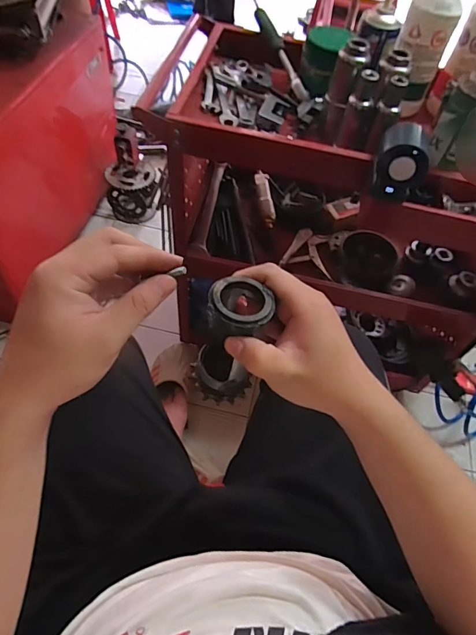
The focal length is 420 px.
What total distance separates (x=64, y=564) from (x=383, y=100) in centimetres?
71.7

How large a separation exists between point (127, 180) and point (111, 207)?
6.01 inches

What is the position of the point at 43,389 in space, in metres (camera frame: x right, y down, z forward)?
(-0.125, 0.046, 0.268)

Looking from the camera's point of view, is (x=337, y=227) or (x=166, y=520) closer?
(x=166, y=520)

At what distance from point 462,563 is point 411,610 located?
0.11 metres

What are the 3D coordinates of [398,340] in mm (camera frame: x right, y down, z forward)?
(463, 68, 1203)

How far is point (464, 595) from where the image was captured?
313mm

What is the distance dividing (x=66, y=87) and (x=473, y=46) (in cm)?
119.5

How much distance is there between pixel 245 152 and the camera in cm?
120.3

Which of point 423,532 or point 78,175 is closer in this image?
point 423,532

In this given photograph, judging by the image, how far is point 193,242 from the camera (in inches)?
36.61

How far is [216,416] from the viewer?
1.09 meters

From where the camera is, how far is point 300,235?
1.01 meters

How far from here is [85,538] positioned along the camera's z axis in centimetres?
41.7

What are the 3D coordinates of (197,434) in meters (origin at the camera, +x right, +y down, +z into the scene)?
(-0.104, 0.303, 1.080)

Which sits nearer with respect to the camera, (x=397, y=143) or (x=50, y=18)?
(x=397, y=143)

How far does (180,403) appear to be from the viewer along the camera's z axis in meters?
1.05

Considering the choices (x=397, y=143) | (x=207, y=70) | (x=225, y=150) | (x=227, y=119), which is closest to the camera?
(x=397, y=143)

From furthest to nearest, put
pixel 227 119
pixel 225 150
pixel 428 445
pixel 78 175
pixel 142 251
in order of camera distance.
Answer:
pixel 78 175 → pixel 225 150 → pixel 227 119 → pixel 428 445 → pixel 142 251

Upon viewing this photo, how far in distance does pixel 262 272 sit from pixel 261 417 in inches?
12.44

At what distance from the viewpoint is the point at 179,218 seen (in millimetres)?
778

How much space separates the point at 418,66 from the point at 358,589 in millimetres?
806

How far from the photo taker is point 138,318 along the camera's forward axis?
0.943 feet
